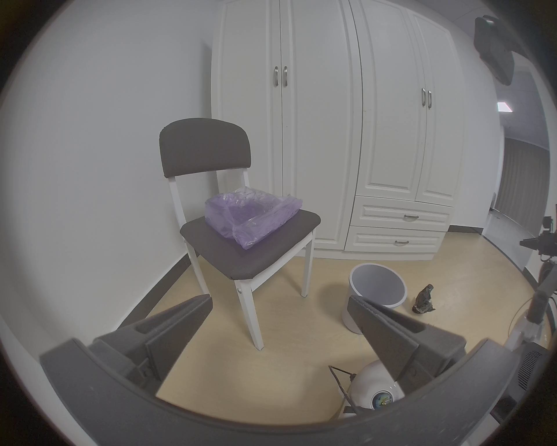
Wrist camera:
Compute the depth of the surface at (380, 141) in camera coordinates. 60.9 cm
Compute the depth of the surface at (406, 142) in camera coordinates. 57.4 cm
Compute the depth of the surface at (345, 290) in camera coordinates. 72.6 cm
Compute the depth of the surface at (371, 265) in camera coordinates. 56.5 cm
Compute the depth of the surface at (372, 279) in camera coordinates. 57.4 cm
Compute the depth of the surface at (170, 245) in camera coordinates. 75.2 cm
